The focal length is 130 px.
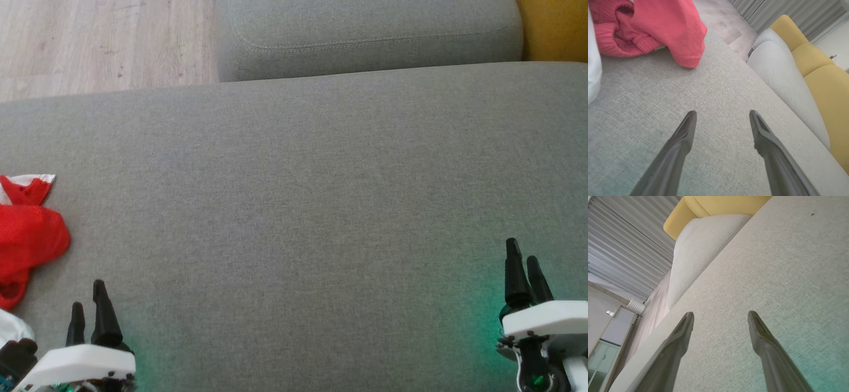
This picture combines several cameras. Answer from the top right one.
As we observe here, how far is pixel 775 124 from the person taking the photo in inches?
10.03

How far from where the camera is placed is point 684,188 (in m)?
0.11

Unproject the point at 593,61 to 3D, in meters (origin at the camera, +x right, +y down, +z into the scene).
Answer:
(-0.096, -0.028, 0.102)

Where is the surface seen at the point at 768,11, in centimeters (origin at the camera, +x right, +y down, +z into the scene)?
(115.2, -199.1, 304.7)

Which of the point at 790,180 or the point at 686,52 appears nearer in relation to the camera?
the point at 790,180

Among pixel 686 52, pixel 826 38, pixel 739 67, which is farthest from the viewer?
pixel 826 38

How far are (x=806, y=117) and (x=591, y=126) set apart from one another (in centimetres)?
72.6

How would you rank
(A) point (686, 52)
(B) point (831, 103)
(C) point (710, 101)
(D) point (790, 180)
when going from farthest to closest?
(B) point (831, 103)
(C) point (710, 101)
(A) point (686, 52)
(D) point (790, 180)

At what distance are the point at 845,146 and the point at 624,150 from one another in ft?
3.18

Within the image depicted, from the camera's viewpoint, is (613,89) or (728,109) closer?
(613,89)

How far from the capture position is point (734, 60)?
1.072ft

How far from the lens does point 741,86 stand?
0.26 m

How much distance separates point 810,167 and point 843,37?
9.366 feet

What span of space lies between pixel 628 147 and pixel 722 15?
2.33 metres

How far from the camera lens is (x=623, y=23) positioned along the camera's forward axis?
0.13 meters

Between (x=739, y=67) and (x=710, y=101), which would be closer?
(x=710, y=101)

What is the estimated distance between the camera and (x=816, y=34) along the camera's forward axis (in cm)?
298.6

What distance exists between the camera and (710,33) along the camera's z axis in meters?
0.33

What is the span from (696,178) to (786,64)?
3.329ft

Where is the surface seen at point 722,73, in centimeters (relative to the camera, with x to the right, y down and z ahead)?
(0.7, -4.4, 24.3)

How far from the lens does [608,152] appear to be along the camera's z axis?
0.312 feet

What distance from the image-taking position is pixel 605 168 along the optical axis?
90 mm

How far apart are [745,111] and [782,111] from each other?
0.511 ft
